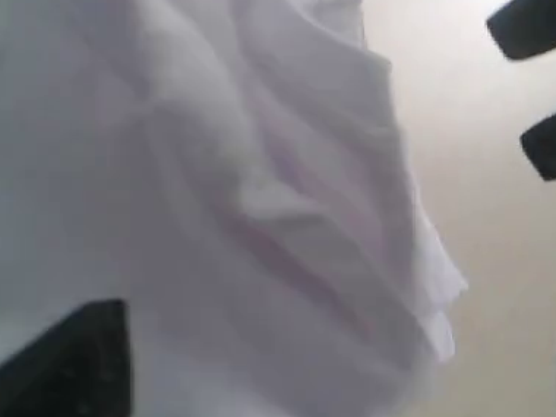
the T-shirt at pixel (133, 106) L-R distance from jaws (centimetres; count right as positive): -6.0
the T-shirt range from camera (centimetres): 20.7
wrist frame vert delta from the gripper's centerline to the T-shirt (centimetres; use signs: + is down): -1.3
